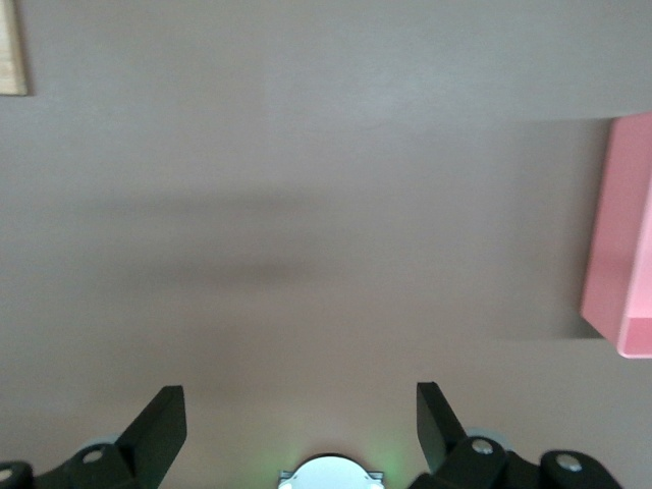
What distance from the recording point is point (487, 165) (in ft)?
1.81

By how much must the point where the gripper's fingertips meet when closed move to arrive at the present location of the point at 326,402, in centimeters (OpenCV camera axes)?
(0.7, 20.3, 49.6)

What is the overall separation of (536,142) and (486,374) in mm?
368

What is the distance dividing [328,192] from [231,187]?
0.14 m

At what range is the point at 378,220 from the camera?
22.68 inches

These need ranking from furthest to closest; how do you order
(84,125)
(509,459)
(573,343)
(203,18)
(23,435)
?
(23,435) → (573,343) → (84,125) → (203,18) → (509,459)

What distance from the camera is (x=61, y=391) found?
663 mm

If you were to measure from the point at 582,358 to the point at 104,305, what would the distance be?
30.25 inches

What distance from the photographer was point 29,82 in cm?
53.3

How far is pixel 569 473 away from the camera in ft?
0.30

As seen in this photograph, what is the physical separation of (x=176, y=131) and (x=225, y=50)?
12.8 cm

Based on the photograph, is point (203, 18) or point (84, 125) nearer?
point (203, 18)

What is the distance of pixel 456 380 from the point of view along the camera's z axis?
25.36 inches

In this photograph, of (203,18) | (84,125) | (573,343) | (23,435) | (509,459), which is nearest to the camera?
(509,459)

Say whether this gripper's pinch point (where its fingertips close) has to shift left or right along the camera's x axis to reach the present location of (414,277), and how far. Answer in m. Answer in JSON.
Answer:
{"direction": "right", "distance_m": 0.141}

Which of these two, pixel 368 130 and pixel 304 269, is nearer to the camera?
pixel 368 130

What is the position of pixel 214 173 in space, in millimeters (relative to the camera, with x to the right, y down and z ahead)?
(-163, -103, 562)

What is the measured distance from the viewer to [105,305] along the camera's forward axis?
61.9 centimetres

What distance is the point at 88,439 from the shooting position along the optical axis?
689mm

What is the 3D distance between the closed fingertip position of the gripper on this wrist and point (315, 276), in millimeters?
437

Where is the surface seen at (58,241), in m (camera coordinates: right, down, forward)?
(-0.410, -0.006, 0.593)

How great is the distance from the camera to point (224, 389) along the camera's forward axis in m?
0.66

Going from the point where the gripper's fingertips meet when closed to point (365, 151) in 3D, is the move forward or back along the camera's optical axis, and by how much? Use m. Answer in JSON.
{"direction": "forward", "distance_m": 0.386}

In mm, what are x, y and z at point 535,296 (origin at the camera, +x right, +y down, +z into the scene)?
(318, 78, 603)

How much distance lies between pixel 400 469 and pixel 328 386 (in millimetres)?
211

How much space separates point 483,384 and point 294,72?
0.56m
